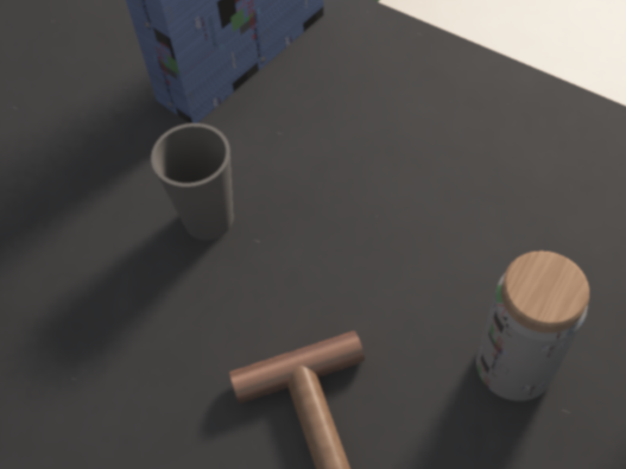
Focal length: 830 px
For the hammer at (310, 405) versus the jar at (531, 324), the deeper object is the hammer.
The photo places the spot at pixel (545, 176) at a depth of 81 cm.
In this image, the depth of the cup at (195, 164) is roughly 76 cm.
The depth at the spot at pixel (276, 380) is 68 cm.
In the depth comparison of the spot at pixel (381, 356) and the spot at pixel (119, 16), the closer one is the spot at pixel (381, 356).
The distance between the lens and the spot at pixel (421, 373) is 71 cm.
